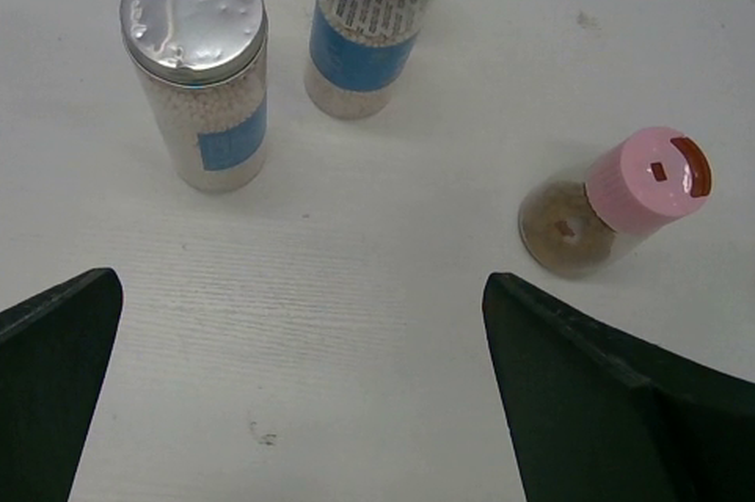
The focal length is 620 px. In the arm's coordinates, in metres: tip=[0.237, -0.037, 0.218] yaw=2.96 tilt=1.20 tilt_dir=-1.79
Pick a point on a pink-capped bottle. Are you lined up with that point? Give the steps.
Pink-capped bottle: at (587, 217)
Going straight down, the gripper lands at: (275, 355)
Error right in the image ≈ 0.160 m
Error up in the image ≈ 0.068 m
Image right, in the arm's axes = (cos(yaw), sin(yaw)) = (cos(2.96), sin(2.96)) = (-0.984, 0.181)
Image up, in the arm's axes = (-sin(yaw), cos(yaw)) = (-0.181, -0.984)
Move = error right × image right + error up × image up = 0.160 × (-0.984, 0.181) + 0.068 × (-0.181, -0.984) = (-0.170, -0.038) m
New position = tip + move = (0.237, -0.037) + (-0.170, -0.038) = (0.067, -0.075) m
Distance to move = √((-0.170)² + (-0.038)²) = 0.174 m
Lined up (within 0.02 m)? 0.174 ≥ 0.02, so no
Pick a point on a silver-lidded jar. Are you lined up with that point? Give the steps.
Silver-lidded jar: at (193, 7)
Going straight down, the gripper lands at: (275, 355)
Error right in the image ≈ -0.040 m
Error up in the image ≈ 0.119 m
Image right, in the arm's axes = (cos(yaw), sin(yaw)) = (cos(2.96), sin(2.96)) = (-0.984, 0.181)
Image up, in the arm's axes = (-sin(yaw), cos(yaw)) = (-0.181, -0.984)
Move = error right × image right + error up × image up = -0.040 × (-0.984, 0.181) + 0.119 × (-0.181, -0.984) = (0.018, -0.124) m
New position = tip + move = (0.237, -0.037) + (0.018, -0.124) = (0.255, -0.161) m
Distance to move = √(0.018² + (-0.124)²) = 0.125 m
Lined up (within 0.02 m)? 0.125 ≥ 0.02, so no
